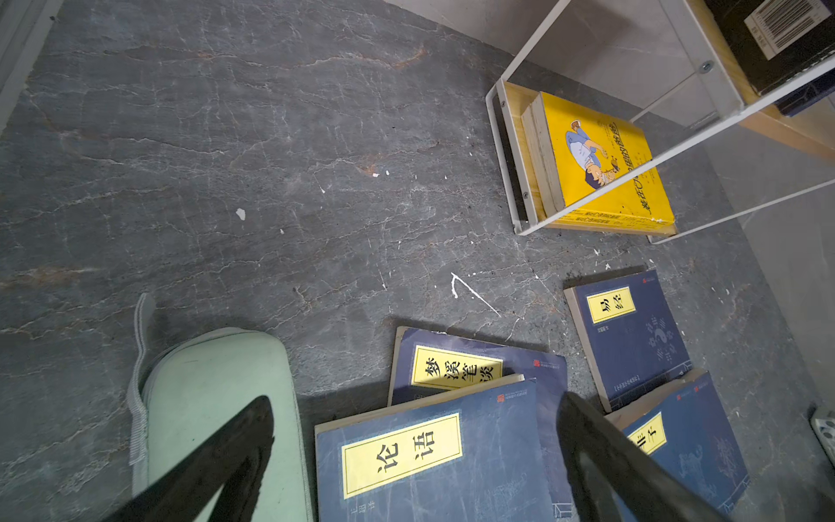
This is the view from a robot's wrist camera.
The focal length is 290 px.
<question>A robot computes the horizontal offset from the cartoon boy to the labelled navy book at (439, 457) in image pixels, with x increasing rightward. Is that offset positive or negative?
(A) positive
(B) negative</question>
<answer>(B)</answer>
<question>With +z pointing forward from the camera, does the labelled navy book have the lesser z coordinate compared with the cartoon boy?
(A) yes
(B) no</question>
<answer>(A)</answer>
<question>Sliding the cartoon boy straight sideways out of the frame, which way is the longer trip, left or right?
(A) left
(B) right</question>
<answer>(A)</answer>
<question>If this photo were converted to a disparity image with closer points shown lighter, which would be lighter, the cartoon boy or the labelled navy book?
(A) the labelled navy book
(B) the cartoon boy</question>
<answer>(A)</answer>
